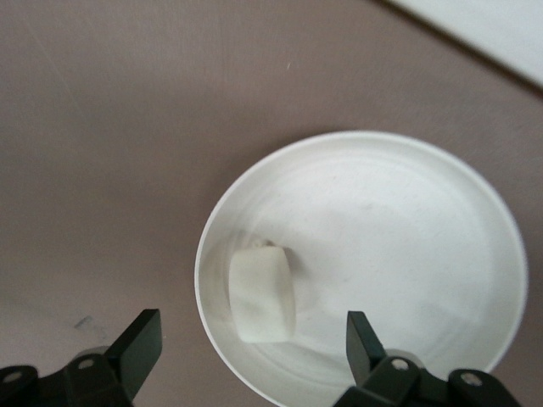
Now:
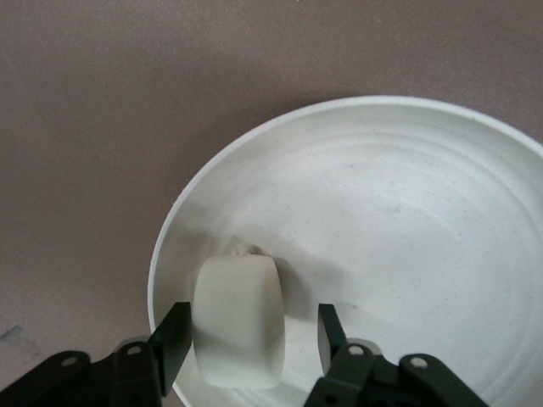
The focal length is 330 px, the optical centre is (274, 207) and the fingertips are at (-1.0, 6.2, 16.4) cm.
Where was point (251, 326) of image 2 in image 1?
[270, 295]
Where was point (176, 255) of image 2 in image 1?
[213, 250]
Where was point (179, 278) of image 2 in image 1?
[216, 266]
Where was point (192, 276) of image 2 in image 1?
[224, 264]
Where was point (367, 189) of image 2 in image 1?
[347, 193]
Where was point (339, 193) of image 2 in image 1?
[327, 198]
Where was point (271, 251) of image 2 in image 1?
[280, 243]
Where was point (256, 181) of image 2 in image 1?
[267, 193]
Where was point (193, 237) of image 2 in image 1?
[224, 236]
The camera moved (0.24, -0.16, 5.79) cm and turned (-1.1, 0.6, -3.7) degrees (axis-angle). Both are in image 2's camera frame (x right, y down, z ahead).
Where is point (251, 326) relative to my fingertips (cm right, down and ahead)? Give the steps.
Match in image 1: (270, 295)
Lens distortion: small
Corrected for the turn = (270, 295) rotated by (1.1, -0.6, 3.7) degrees = (261, 288)
Shift in y = 288 − 326 = -38 px
Pixels from centre = 288 − 207 = 81 px
Depth = (focal length × move down − pixels from centre × move ahead) / shift = (330 × (-0.16) − 81 × 5.79) / (-38) = (-52.8 − 468.99) / (-38) = -521.79 / (-38) = 13.7 cm
Right of the camera = (x − centre x) × depth / focal length = (251 − 274) × 13.7 / 330 = -1.0 cm
Down from the camera = (y − centre y) × depth / focal length = (326 − 207) × 13.7 / 330 = 4.9 cm
From the fingertips = (right, down, depth) − fingertips = (-1.0, 4.9, 13.7) − (-1.0, 6.2, 16.4) = (0.0, -1.3, -2.7) cm
Between the fingers? maybe
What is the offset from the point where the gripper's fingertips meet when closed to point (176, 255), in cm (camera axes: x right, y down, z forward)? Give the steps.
Match in image 1: (213, 250)
Lens distortion: small
Corrected for the turn = (213, 250) rotated by (1.1, -0.6, 3.7) degrees = (207, 240)
Shift in x = 207 − 176 = 31 px
Pixels from centre = 207 − 274 = -67 px
Depth = (focal length × move right − pixels from centre × move ahead) / shift = (330 × 0.24 − (-67) × 5.79) / 31 = (79.2 − (-387.93)) / 31 = 467.13 / 31 = 15.1 cm
Right of the camera = (x − centre x) × depth / focal length = (176 − 274) × 15.1 / 330 = -4.5 cm
Down from the camera = (y − centre y) × depth / focal length = (255 − 207) × 15.1 / 330 = 2.2 cm
From the fingertips = (right, down, depth) − fingertips = (-4.5, 2.2, 15.1) − (-1.0, 6.2, 16.4) = (-3.5, -4.0, -1.3) cm
Between the fingers? no
